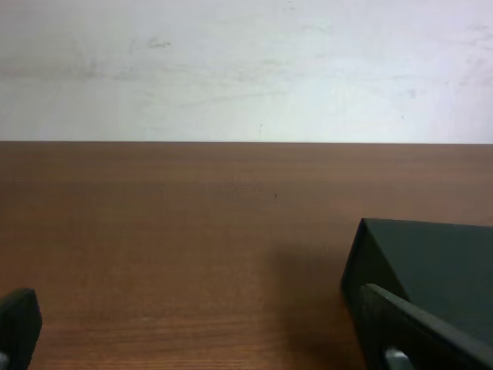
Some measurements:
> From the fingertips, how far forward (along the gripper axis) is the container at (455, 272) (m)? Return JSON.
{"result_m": 0.11}
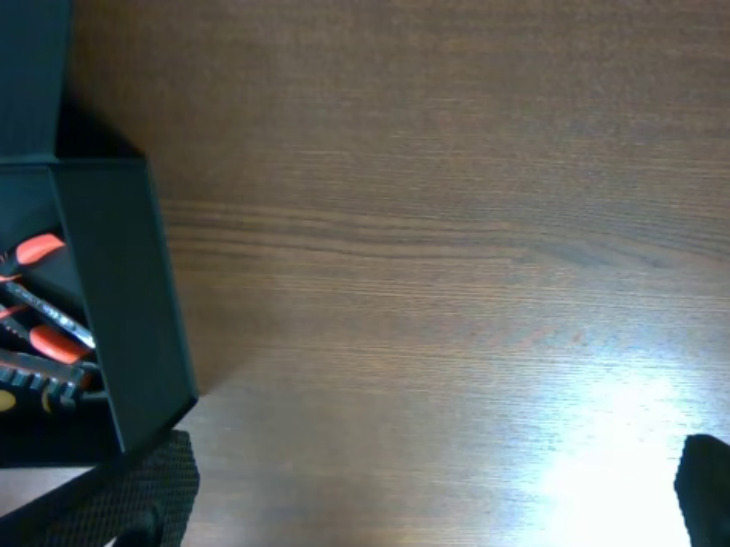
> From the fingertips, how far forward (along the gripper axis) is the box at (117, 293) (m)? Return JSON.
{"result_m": 0.19}
